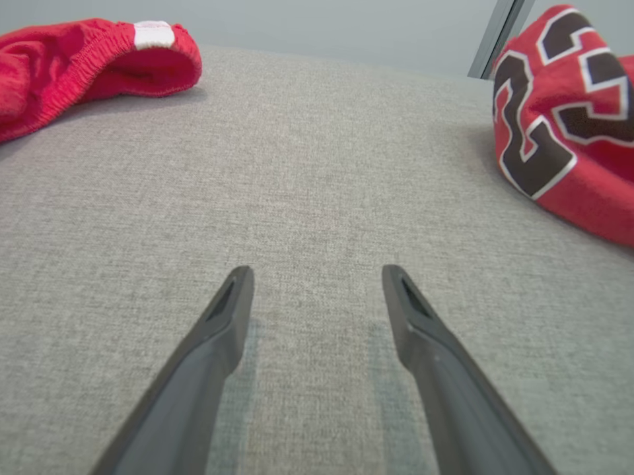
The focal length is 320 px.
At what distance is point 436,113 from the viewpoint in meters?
0.250

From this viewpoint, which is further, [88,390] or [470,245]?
[470,245]

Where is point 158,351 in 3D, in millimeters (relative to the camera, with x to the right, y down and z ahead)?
(-55, 40, 110)

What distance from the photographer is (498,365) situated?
4.58 inches

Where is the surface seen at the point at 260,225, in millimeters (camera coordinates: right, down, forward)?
(-26, -5, 150)

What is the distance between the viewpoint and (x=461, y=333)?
0.403 feet

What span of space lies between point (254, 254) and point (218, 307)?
2.13 inches

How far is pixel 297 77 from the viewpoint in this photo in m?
0.276

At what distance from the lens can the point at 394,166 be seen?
0.624 ft

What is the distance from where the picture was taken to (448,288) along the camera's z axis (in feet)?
0.446

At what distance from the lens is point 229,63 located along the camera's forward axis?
28.7 cm

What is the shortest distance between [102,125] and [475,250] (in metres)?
0.224

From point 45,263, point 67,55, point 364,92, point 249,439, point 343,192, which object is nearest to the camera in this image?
point 249,439

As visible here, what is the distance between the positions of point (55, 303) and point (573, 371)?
0.653 feet

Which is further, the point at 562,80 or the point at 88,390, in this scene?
the point at 562,80

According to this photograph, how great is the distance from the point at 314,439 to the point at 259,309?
0.049 m

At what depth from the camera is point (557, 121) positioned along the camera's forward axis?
0.155m
